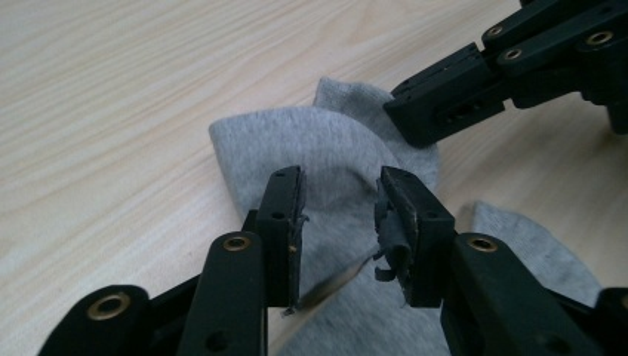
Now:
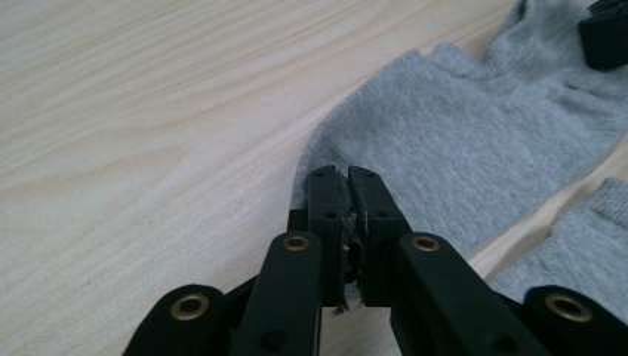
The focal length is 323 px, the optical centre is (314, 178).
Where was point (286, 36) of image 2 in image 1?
[133, 114]
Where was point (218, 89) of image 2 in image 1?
[57, 175]
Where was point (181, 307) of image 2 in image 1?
on the gripper
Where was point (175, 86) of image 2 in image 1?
[13, 175]
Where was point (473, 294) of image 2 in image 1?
on the gripper
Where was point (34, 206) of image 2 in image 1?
out of view
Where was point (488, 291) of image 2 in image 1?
on the gripper
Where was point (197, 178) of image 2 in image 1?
[19, 270]
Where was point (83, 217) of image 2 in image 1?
out of view
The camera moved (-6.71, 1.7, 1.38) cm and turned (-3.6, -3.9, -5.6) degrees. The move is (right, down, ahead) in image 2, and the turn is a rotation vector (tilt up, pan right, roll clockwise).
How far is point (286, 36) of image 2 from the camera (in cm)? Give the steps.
Same point in image 1: (133, 114)
Lens distortion: small
With the camera's turn undone = (133, 114) rotated by (3.6, 3.9, 5.6) degrees = (166, 79)
Shift in x = 166 − 286 = -120 px
Pixels from centre = 166 − 314 = -148 px
Depth = (focal length × move right − pixels from centre × move ahead) / shift = (323 × (-6.71) − (-148) × 1.38) / (-120) = (-2167.33 − (-204.24)) / (-120) = -1963.09 / (-120) = 16.4 cm
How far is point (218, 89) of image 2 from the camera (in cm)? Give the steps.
Same point in image 1: (57, 175)
Lens distortion: small
With the camera's turn undone = (57, 175) rotated by (3.6, 3.9, 5.6) degrees = (92, 132)
Shift in x = 92 − 218 = -126 px
Pixels from centre = 92 − 314 = -222 px
Depth = (focal length × move right − pixels from centre × move ahead) / shift = (323 × (-6.71) − (-222) × 1.38) / (-126) = (-2167.33 − (-306.36)) / (-126) = -1860.97 / (-126) = 14.8 cm
